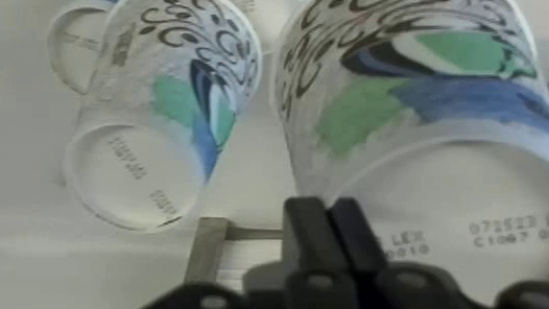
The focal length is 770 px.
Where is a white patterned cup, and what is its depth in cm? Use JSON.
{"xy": [175, 79], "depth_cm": 33.2}
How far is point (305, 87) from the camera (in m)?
0.217
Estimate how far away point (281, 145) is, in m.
0.582
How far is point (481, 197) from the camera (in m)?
0.167
